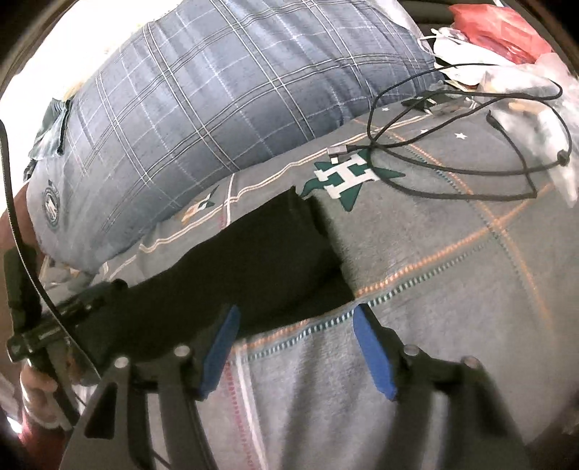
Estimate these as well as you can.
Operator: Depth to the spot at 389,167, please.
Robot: 8.0 inches
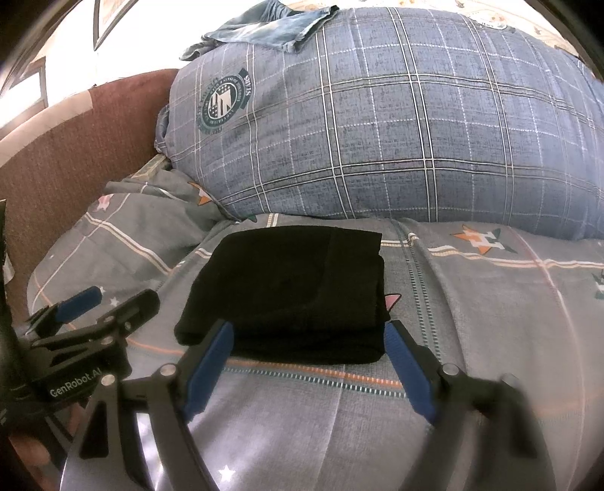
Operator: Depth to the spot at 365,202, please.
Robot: 15.5 inches
